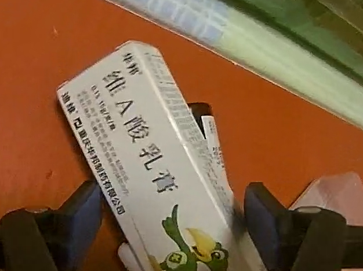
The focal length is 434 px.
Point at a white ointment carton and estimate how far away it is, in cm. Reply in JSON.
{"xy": [157, 163], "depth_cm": 14.7}
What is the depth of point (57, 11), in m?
0.193
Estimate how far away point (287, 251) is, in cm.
10.3
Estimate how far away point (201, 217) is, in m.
0.138
